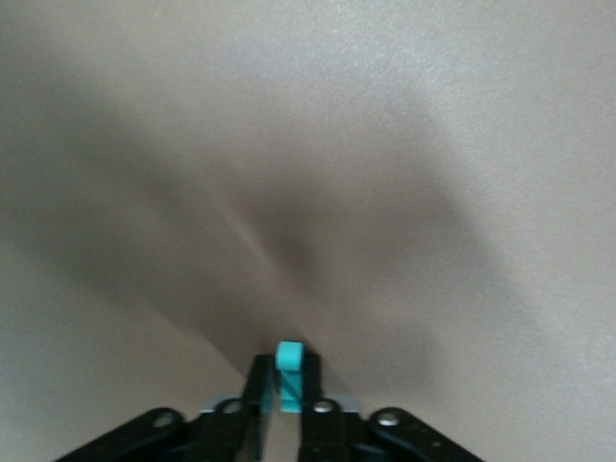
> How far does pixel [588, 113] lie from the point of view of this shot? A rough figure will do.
roughly 12 centimetres
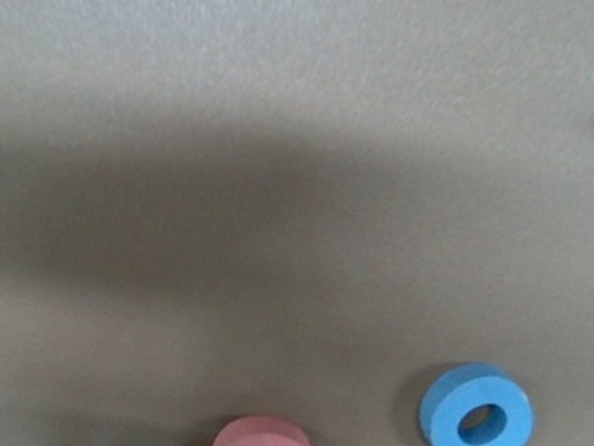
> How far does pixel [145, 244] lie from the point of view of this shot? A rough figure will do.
roughly 13 centimetres
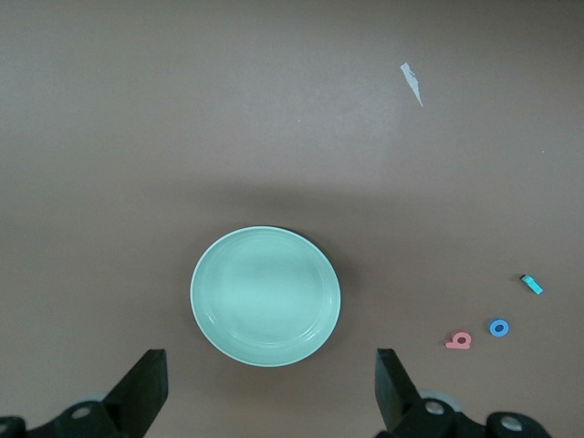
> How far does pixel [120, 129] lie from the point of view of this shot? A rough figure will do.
roughly 45 centimetres
